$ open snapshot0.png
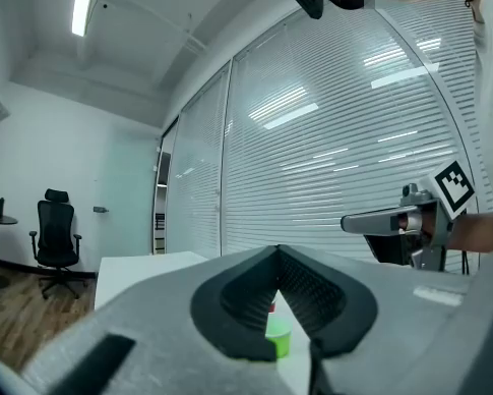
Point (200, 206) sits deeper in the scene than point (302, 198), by 54 centimetres.
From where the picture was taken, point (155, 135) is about 258 centimetres away.
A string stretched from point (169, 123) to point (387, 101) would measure 277 centimetres.
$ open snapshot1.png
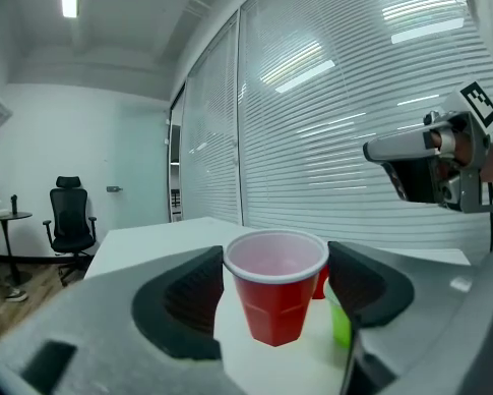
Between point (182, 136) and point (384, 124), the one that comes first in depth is point (384, 124).
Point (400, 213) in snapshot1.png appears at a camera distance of 29 centimetres.
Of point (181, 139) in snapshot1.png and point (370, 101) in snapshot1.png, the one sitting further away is point (181, 139) in snapshot1.png.
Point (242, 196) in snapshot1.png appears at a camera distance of 78 centimetres.
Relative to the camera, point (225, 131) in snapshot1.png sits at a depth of 87 centimetres.
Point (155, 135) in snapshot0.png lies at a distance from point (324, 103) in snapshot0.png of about 301 centimetres.
